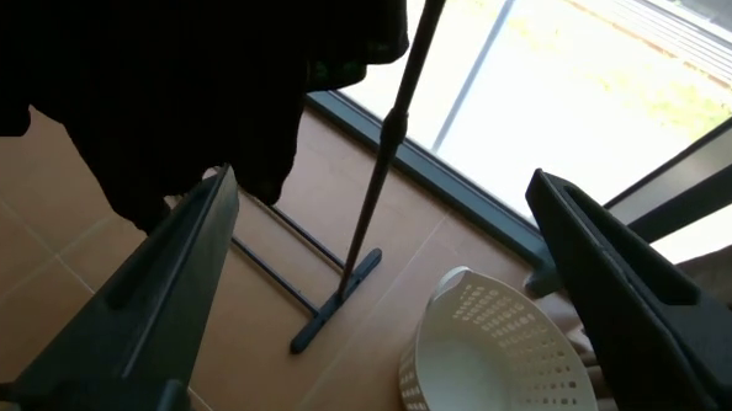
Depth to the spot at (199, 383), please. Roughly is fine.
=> I'd estimate 104 cm.
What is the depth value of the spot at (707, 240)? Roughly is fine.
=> About 95 cm.
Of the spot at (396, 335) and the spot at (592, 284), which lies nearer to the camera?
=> The spot at (592, 284) is closer.
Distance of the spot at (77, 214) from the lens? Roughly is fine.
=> It's 118 cm away.
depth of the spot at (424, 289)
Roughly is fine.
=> 130 cm from the camera.
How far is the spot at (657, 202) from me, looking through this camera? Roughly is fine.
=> It's 89 cm away.
